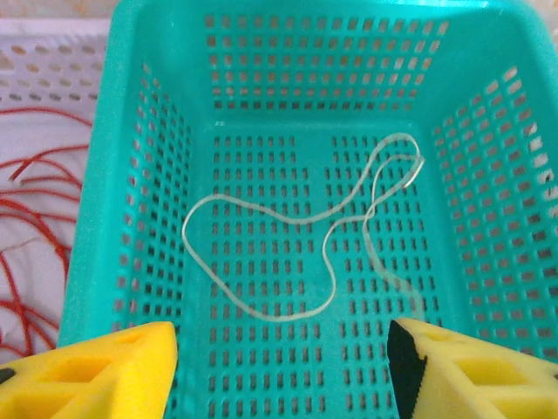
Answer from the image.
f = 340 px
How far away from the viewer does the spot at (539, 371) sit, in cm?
6.3 centimetres
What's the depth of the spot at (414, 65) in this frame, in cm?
25.6 centimetres
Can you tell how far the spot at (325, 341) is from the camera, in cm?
23.6 centimetres
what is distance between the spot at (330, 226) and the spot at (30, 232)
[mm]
222 millimetres
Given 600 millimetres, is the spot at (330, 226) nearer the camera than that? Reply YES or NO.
YES
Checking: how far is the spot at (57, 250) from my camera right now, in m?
0.242 metres
